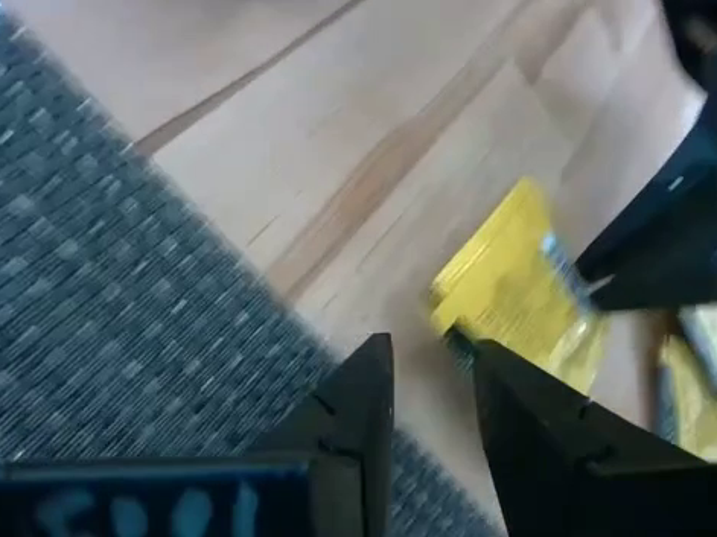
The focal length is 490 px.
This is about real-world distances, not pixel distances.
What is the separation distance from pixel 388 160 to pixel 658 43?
0.198 m

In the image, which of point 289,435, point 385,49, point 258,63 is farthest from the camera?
point 385,49

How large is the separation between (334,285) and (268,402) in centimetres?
3.1

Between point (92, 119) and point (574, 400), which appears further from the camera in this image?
point (92, 119)

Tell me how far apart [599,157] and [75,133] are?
0.587ft

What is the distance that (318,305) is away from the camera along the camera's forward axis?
0.118 m

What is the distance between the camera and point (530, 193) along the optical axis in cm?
16.1

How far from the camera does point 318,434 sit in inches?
2.55

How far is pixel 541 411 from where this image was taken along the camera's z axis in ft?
0.231

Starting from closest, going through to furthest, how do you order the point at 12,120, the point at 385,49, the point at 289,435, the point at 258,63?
the point at 289,435, the point at 12,120, the point at 258,63, the point at 385,49

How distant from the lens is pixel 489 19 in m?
0.171

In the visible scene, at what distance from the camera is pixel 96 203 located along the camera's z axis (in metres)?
0.098

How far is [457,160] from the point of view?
0.493 feet

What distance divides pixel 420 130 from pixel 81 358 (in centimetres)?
10.4

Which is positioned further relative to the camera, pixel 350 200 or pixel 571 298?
pixel 571 298

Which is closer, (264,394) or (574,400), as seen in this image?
(574,400)

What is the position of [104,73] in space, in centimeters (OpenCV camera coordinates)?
(-5.1, -3.9, 10.3)

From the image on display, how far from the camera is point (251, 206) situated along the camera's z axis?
0.374 feet

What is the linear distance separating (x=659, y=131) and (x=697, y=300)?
120 millimetres

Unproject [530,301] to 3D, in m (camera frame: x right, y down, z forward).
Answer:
(0.052, 0.010, 0.146)

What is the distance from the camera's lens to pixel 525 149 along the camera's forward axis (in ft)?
0.553

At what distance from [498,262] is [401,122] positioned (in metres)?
0.050

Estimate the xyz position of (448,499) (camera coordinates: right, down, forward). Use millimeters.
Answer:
(23, 60, 126)
